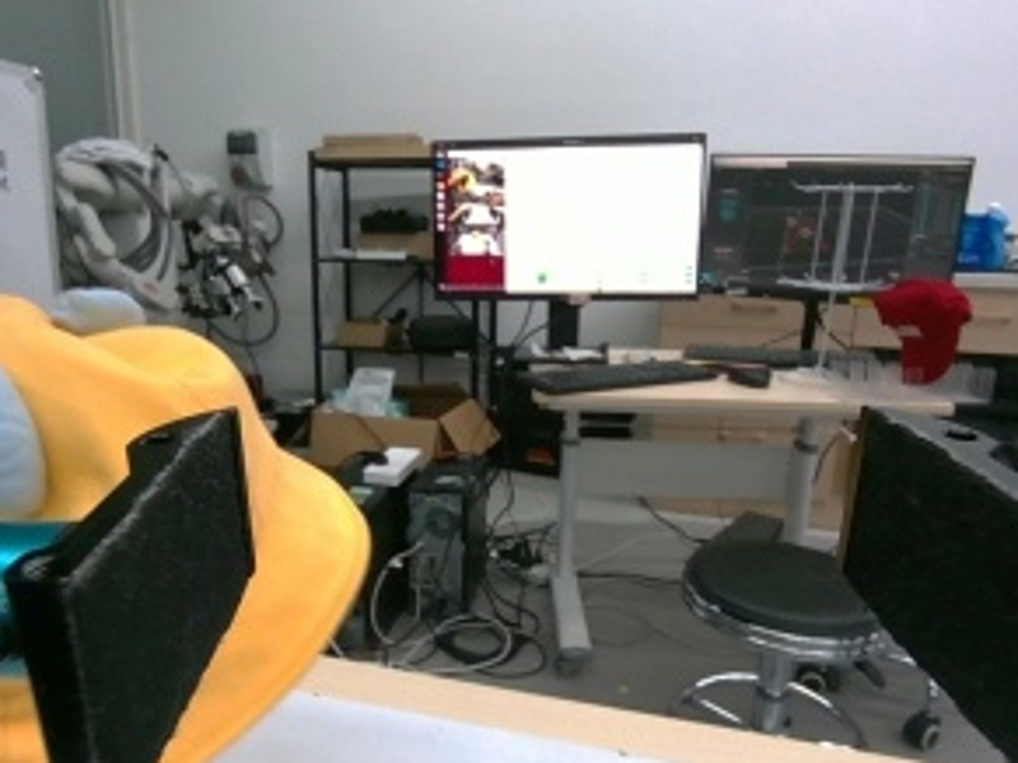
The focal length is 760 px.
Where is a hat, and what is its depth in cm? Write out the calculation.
Location: (921, 306)
Edge pixels: (912, 280), (947, 368)
Span in the image = √((947 - 912)² + (368 - 280)²) = 95 px
Physical span ≈ 18.2 cm
Distance from the camera = focal length × physical span / span in the image = 760 × 18.2 / 95 = 145.6 cm
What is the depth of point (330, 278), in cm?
351.4
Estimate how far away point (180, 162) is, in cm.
359.2
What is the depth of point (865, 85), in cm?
280.4
